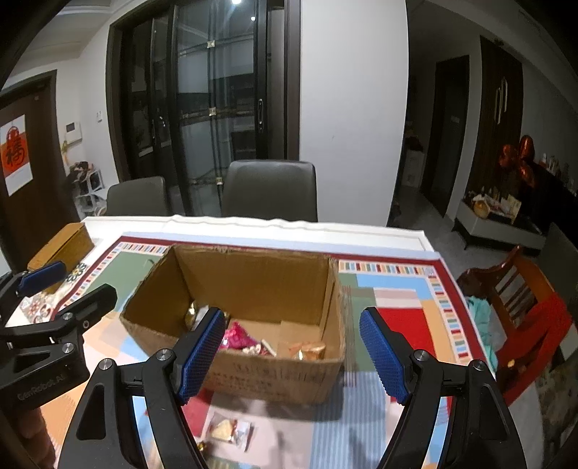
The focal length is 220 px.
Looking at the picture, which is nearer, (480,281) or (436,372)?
(436,372)

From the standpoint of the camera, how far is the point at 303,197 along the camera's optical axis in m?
0.830

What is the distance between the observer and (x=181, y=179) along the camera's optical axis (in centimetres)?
148.4

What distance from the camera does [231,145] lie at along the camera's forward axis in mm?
1327

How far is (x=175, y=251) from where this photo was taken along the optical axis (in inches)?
11.52

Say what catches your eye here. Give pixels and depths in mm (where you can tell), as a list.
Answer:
- woven brown box [61,245]
- open cardboard box [253,278]: 304 mm
- pink wrapper [237,337]: 301 mm
- yellow wedge [229,429]: 204 mm

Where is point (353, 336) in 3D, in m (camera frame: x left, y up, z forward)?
(-0.101, -0.145, 0.339)

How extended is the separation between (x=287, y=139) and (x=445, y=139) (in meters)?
2.352

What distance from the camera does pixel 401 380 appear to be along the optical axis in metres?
0.064

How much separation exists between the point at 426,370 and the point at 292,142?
4.194ft

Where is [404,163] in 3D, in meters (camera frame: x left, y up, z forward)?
(-1.677, 1.270, 2.868)

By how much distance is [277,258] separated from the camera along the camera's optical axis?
0.926 feet

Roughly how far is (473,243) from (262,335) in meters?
2.377

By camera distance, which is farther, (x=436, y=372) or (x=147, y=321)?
(x=147, y=321)

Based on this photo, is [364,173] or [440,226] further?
[440,226]

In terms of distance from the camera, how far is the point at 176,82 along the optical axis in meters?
1.056

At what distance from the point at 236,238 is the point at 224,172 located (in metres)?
1.069

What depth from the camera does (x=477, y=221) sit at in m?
1.523
